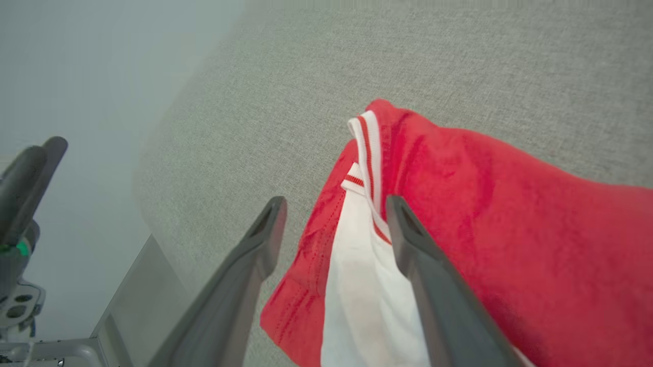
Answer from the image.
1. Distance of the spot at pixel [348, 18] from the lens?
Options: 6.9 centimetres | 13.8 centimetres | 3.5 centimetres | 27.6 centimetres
27.6 centimetres
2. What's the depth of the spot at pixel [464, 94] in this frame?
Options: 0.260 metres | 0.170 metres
0.170 metres
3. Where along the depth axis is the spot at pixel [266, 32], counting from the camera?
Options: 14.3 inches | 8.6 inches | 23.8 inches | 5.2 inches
14.3 inches
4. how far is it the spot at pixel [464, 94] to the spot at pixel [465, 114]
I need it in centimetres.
1.8 centimetres.
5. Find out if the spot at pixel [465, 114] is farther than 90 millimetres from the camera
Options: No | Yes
Yes
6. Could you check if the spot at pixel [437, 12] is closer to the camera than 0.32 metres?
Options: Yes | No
Yes
